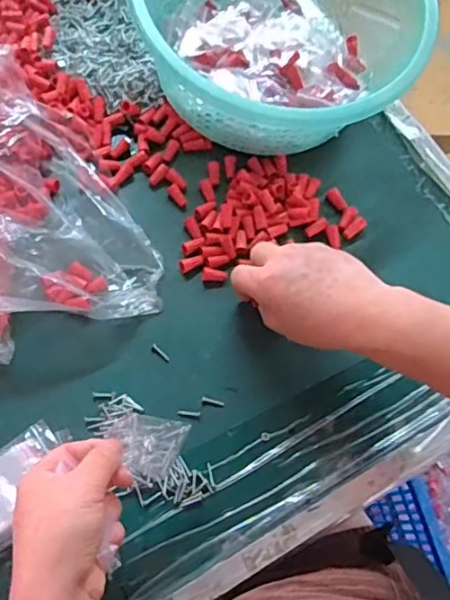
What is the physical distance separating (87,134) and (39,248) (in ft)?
0.505

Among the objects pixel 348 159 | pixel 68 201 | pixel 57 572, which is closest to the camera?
pixel 57 572

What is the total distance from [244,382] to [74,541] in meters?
0.235

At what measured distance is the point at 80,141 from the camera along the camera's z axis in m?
0.564

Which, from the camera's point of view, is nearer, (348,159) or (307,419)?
(307,419)

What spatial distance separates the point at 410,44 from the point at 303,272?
0.891 feet

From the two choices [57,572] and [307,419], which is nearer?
[57,572]

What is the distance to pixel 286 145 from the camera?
0.572 m

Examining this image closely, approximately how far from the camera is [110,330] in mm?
508

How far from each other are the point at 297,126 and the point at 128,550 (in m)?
0.403

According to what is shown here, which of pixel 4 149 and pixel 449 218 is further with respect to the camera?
pixel 449 218

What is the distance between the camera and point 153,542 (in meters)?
0.440

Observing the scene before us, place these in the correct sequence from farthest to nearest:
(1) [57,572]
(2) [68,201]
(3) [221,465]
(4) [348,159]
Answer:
1. (4) [348,159]
2. (2) [68,201]
3. (3) [221,465]
4. (1) [57,572]

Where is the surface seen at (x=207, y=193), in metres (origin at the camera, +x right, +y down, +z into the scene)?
(-0.019, -0.104, 0.576)

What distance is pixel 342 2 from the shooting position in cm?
64.8

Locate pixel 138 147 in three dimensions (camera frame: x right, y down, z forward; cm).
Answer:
(-8.9, -15.3, 58.5)

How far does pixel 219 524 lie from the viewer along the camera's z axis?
45.8cm

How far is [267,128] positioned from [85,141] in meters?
0.178

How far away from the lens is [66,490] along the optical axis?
329mm

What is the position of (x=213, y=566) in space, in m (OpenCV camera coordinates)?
(-0.009, 0.217, 0.444)

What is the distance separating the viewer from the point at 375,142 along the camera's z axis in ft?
2.047

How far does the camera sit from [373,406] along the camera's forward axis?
1.674 ft

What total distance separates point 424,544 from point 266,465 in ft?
1.975
